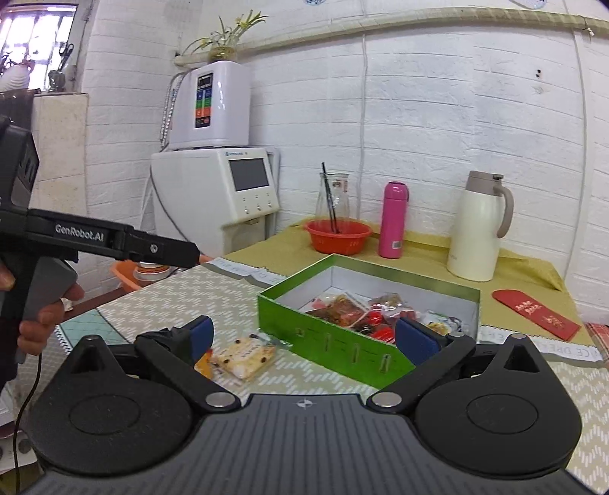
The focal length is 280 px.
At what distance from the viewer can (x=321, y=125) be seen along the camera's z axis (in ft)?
2.696

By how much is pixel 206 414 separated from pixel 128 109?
1.167 metres

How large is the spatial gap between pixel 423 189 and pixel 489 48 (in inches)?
18.73

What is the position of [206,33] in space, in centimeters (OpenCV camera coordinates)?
(-43.7, -94.4, 93.4)

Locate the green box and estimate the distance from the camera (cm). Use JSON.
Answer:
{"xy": [335, 343], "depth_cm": 30.5}

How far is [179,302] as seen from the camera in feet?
1.503

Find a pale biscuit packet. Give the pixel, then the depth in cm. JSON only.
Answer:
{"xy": [246, 356], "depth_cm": 32.2}

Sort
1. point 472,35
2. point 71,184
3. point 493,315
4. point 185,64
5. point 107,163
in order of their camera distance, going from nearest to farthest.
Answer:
point 493,315
point 472,35
point 71,184
point 107,163
point 185,64

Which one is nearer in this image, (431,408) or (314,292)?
(431,408)

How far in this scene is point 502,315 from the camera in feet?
1.409

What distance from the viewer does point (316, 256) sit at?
2.324 feet

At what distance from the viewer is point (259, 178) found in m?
0.869

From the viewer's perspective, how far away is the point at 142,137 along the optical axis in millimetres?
927

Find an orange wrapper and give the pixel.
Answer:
[204, 366]

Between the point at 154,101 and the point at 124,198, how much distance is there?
1.350ft

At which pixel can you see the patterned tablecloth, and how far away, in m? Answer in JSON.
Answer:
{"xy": [160, 301], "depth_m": 0.455}

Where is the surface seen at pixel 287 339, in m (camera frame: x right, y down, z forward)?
(-0.022, 0.118, 0.349)

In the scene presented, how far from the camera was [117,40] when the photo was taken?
674 mm

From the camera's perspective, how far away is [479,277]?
1.913ft

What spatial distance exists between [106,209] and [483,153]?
4.082ft

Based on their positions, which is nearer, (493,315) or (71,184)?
(493,315)
